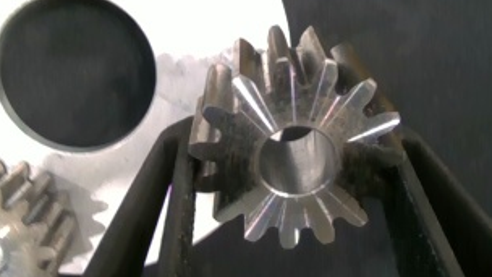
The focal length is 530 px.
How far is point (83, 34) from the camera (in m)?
0.17
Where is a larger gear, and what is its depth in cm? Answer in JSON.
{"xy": [279, 132], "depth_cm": 10.1}
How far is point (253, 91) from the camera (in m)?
0.10
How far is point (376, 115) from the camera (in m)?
0.10
